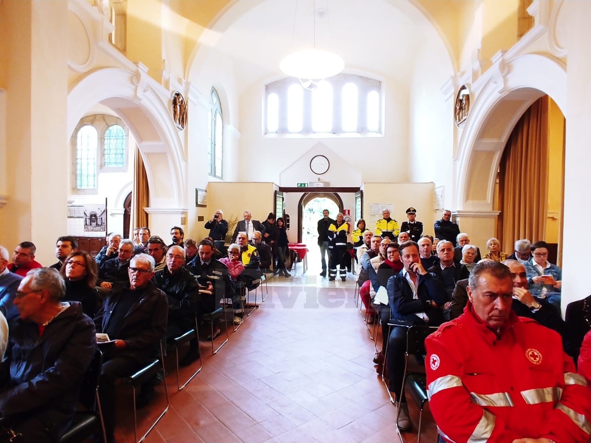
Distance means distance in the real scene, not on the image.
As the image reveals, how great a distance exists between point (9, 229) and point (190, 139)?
209 inches

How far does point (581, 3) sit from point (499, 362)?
10.8 ft

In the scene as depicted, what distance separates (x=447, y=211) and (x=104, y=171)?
36.2 ft

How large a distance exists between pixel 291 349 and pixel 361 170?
9565 mm

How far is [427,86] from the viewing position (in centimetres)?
994

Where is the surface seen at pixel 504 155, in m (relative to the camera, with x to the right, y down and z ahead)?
(4.20, -1.32, 7.07)

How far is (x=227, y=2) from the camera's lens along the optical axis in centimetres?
783

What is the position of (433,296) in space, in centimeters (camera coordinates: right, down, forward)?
(119, 65, 304)

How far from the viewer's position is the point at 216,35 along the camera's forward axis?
26.9 feet

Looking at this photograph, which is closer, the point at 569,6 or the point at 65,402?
the point at 65,402

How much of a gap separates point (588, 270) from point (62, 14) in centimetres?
595

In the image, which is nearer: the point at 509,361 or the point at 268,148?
the point at 509,361

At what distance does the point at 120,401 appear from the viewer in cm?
292

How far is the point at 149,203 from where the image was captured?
8.78 m

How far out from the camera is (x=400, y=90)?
12.5 meters

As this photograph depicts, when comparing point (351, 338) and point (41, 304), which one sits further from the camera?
point (351, 338)

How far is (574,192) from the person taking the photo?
10.0 feet

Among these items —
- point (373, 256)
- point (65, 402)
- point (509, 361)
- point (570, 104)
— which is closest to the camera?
point (509, 361)

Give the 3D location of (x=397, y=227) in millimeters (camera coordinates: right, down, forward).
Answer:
(2333, 131, 8070)

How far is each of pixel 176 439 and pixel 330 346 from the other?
6.81ft

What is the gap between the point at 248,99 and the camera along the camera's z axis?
1312cm

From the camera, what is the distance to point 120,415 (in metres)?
2.68

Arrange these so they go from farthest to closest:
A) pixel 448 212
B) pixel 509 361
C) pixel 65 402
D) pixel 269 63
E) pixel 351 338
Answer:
pixel 269 63 → pixel 448 212 → pixel 351 338 → pixel 65 402 → pixel 509 361
